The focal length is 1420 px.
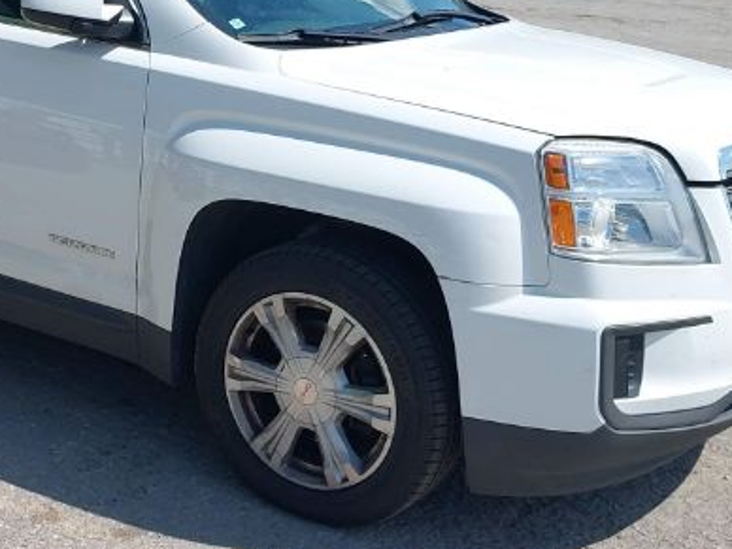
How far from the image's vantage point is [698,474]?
15.1 ft

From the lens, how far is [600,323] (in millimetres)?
3606

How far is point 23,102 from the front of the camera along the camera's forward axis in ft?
14.2

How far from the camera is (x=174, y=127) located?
4075mm

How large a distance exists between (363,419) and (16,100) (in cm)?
149

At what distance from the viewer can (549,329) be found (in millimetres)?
3618

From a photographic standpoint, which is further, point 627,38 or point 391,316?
point 627,38

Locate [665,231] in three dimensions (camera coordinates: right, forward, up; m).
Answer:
(0.76, 3.75, 0.11)

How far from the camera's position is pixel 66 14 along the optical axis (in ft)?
13.4

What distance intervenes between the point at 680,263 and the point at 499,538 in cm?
96

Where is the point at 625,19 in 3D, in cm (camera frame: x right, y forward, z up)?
(320, 1789, 317)

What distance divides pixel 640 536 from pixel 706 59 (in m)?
10.8

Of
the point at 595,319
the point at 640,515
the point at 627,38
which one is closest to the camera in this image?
the point at 595,319

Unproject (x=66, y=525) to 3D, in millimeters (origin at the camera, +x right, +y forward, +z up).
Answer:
(-848, 4004, -713)

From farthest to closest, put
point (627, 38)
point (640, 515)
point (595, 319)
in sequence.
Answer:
point (627, 38) > point (640, 515) > point (595, 319)

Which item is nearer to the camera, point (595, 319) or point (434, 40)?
point (595, 319)

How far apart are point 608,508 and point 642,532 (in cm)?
18

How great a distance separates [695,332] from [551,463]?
500mm

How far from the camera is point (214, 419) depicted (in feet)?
13.8

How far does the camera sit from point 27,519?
4.02m

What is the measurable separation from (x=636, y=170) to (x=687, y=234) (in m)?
0.22

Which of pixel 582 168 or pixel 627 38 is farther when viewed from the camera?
pixel 627 38

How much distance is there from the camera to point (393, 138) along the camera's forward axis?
3773 mm
